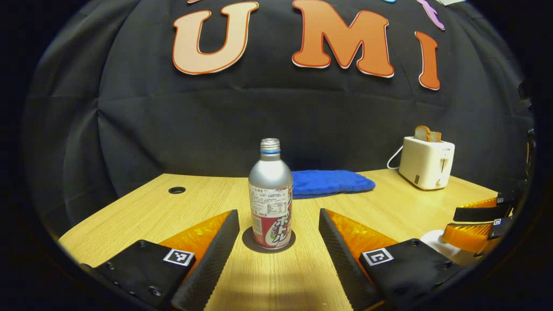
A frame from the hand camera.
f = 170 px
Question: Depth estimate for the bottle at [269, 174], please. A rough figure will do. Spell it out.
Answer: nineteen centimetres

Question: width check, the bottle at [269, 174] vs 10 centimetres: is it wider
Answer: nope

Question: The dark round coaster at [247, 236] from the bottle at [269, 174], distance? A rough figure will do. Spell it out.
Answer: fourteen centimetres

